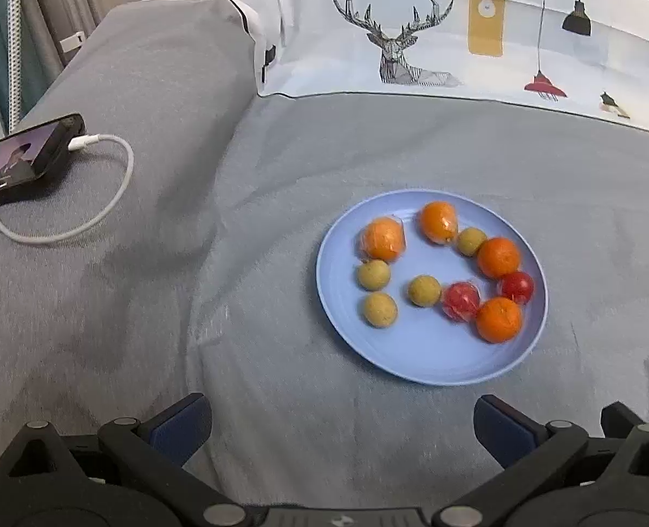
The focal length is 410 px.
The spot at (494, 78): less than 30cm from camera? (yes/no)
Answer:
No.
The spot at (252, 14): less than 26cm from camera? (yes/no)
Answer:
No.
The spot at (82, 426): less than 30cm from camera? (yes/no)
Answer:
Yes.
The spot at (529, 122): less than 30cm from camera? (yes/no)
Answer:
No.
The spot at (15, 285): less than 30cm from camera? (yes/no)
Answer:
Yes.
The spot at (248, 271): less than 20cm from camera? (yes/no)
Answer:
No.
